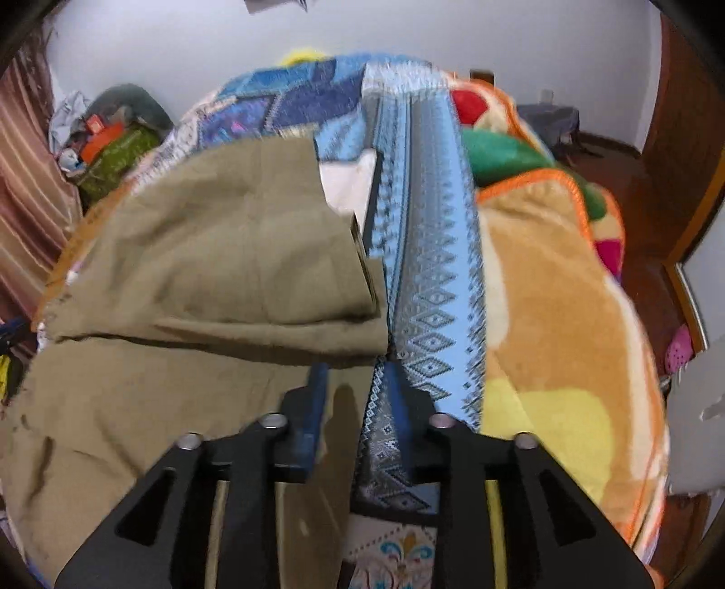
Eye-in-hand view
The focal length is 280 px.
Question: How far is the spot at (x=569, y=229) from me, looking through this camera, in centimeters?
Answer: 17.8 centimeters

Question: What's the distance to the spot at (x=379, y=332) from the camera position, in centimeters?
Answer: 14.5 centimeters

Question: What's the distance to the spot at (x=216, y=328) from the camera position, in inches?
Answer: 5.7 inches

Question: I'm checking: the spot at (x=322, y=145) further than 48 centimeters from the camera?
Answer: No

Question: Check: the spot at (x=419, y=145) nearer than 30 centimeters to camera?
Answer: Yes

